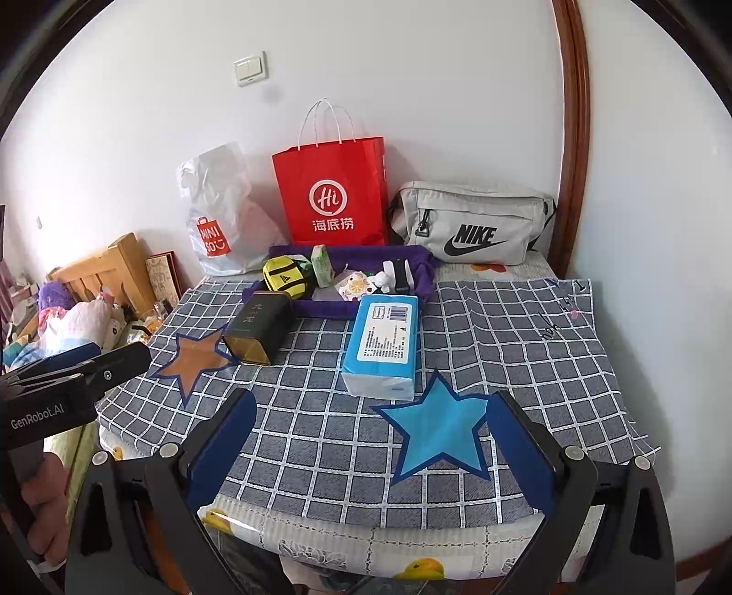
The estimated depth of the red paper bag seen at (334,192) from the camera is 57cm.
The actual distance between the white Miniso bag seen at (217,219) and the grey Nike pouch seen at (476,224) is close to 57cm.
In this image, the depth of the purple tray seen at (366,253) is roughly 64cm.
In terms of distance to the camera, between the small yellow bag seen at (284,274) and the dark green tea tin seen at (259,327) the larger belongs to the small yellow bag.
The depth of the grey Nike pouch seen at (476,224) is 56cm.
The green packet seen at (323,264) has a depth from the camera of 55cm.
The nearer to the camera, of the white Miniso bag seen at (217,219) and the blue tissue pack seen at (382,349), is the blue tissue pack.
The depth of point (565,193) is 58cm.
